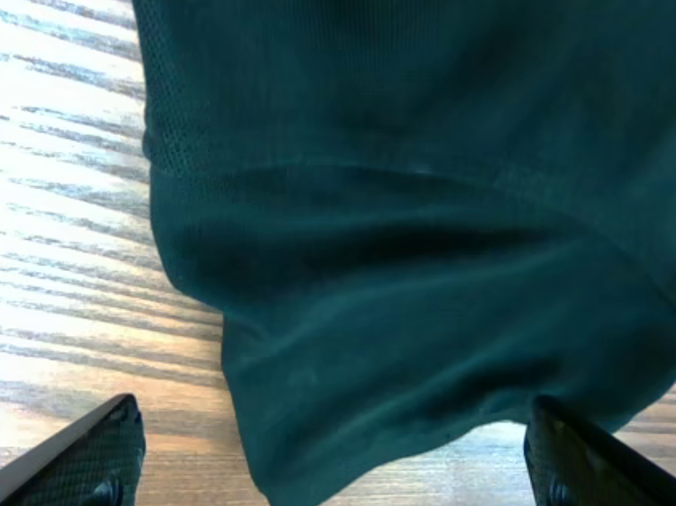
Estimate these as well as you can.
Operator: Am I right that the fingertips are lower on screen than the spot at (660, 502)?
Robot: No.
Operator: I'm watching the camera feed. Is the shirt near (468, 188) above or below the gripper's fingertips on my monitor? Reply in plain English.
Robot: In the shot, the shirt near (468, 188) is above the gripper's fingertips.
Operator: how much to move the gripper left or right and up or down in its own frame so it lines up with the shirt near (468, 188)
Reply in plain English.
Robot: To line the gripper up with the shirt near (468, 188) in its own frame, it should move 35 mm to the right and 23 mm up.
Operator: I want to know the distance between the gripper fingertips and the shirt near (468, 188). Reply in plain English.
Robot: The shirt near (468, 188) lies roughly 72 mm from the fingertips.
